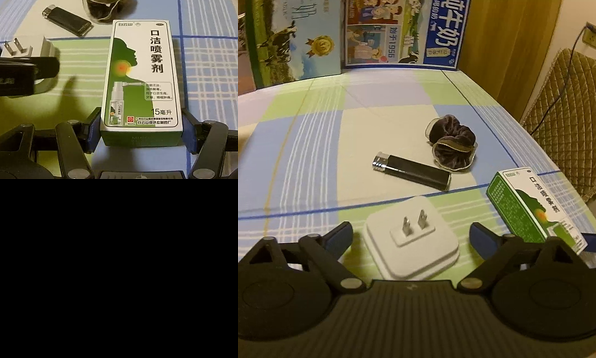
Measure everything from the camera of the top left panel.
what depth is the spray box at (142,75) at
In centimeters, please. 14.6 cm
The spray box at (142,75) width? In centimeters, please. 4.9 cm
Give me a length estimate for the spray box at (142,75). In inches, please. 4.1 in
